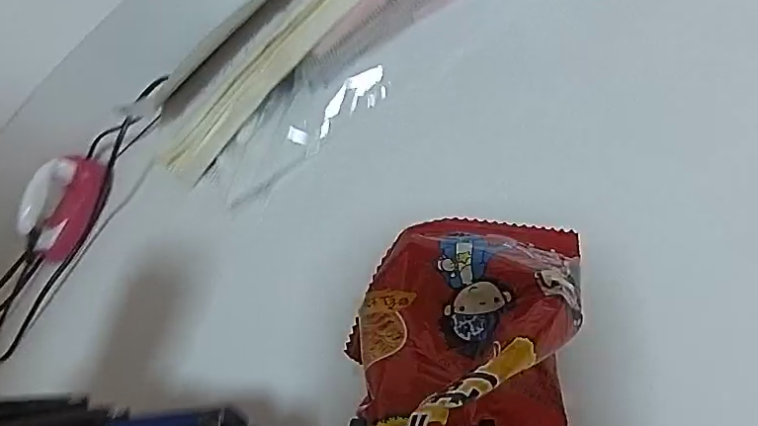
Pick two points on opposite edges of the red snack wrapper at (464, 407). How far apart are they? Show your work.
Actual size ≈ 4.4 cm
Opposite edges: (360, 407), (564, 407)
Size in the image = 564 - 360 = 204 px
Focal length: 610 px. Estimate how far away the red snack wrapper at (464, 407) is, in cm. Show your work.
Depth = focal length * actual size / size in the image = 610 * 4.4 / 204 = 13.2 cm
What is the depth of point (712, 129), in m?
0.218
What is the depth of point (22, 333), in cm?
42.4
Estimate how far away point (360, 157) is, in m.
0.313
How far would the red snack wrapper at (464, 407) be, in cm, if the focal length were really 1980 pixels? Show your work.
Depth = focal length * actual size / size in the image = 1980 * 4.4 / 204 = 42.7 cm
